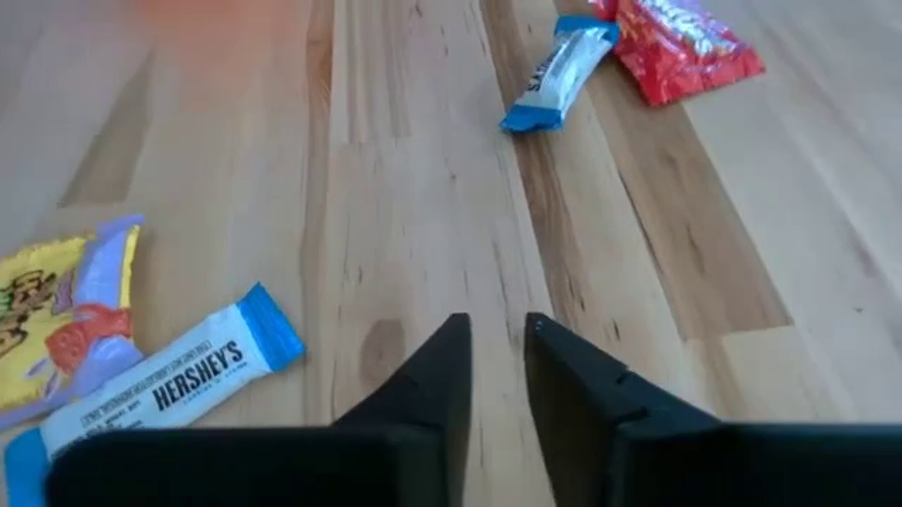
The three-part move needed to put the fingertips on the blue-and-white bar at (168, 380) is 11.2 cm to the left, 4.1 cm down and 3.6 cm forward.
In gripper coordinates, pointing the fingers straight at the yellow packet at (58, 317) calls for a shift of 15.2 cm to the left and 2.1 cm down.
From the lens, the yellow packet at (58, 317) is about 15.9 cm away.
